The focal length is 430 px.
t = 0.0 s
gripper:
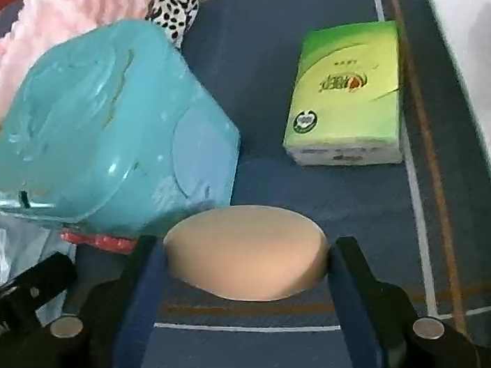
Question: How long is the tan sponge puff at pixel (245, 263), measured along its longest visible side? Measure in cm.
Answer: Approx. 4.3 cm.

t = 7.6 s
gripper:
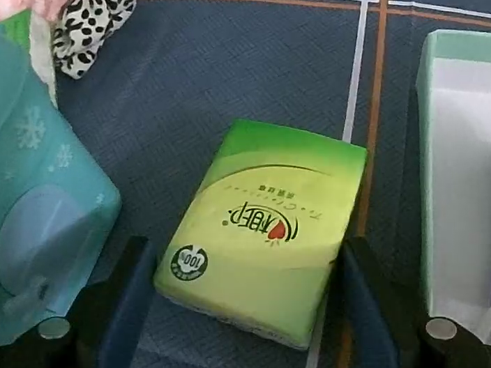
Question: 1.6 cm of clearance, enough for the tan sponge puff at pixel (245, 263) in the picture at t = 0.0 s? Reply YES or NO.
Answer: NO.

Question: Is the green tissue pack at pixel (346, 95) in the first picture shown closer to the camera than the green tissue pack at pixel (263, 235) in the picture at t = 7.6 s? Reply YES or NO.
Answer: NO.

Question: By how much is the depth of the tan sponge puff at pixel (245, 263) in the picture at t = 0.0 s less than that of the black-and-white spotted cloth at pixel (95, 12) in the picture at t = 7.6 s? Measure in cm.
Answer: 6.9 cm.

